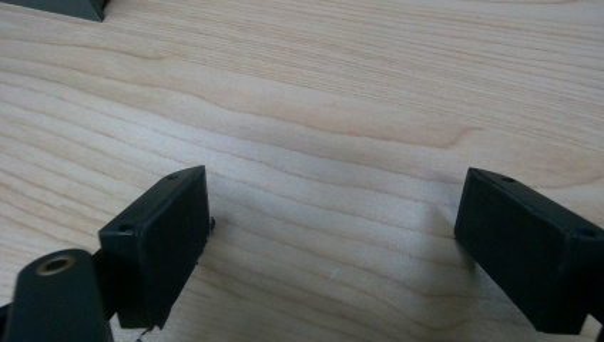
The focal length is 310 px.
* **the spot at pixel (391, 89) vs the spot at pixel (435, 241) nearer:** the spot at pixel (435, 241)
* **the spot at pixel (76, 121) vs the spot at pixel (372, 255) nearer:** the spot at pixel (372, 255)
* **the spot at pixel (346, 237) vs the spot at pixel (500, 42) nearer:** the spot at pixel (346, 237)
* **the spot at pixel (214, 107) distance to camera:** 0.124 metres
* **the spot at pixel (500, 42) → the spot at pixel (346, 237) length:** 0.118 metres
